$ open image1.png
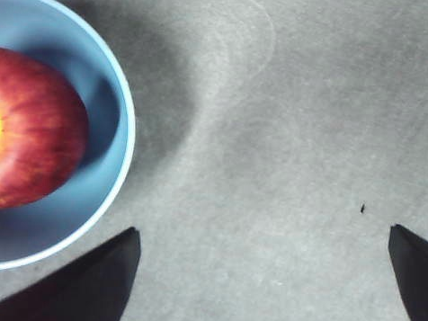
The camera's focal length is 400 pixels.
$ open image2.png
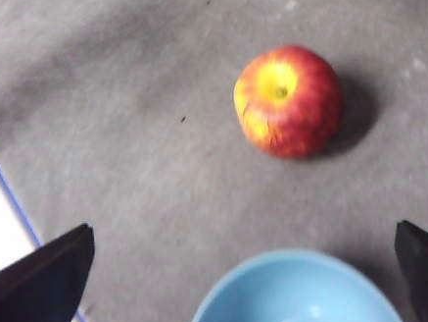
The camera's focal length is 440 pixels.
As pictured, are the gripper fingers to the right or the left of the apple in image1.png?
right
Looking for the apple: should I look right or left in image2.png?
right
